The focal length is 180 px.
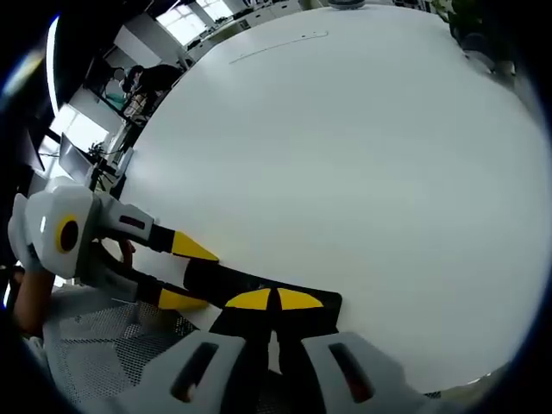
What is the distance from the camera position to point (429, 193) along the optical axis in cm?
10.6

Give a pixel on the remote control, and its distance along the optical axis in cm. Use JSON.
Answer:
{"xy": [233, 280], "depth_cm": 14.5}

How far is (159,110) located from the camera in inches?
22.13

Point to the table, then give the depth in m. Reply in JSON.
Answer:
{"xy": [345, 155], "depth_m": 0.151}

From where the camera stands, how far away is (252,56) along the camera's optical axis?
1.164 ft

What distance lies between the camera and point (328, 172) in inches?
6.00

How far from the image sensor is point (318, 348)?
4.7cm

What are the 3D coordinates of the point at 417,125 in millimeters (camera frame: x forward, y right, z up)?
(126, 142, 81)

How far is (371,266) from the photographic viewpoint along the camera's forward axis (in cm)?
11.2

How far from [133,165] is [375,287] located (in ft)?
2.197

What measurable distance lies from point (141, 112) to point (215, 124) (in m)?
2.393

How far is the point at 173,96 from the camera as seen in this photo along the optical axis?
21.70 inches

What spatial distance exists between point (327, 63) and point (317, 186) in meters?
0.227

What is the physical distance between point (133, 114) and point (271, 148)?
2495mm

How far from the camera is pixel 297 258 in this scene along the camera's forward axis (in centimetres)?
13.8

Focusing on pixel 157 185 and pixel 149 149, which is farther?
pixel 149 149

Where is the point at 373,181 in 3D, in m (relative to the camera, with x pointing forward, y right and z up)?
(0.132, 0.080, 0.021)

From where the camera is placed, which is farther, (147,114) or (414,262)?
(147,114)

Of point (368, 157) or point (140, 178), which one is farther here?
point (140, 178)
